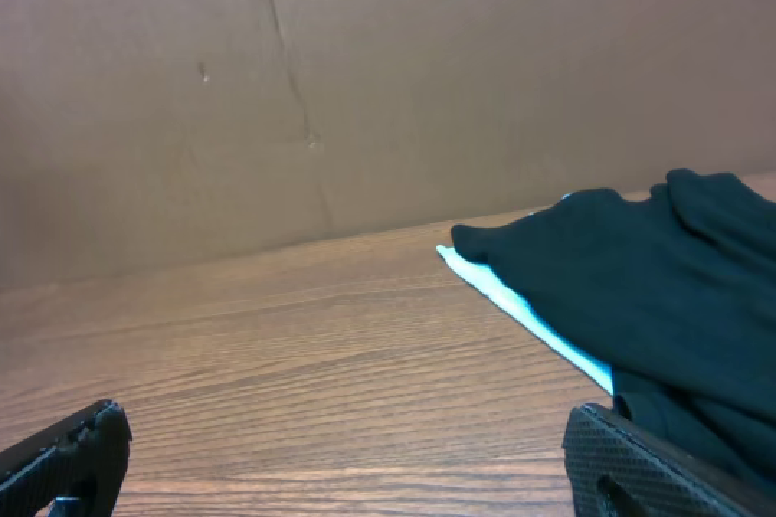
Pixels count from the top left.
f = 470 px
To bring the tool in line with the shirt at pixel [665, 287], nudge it right.
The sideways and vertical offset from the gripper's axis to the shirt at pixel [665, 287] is 25.5 centimeters to the right and 10.6 centimeters down.
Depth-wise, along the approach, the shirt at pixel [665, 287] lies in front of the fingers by 25.8 centimeters.
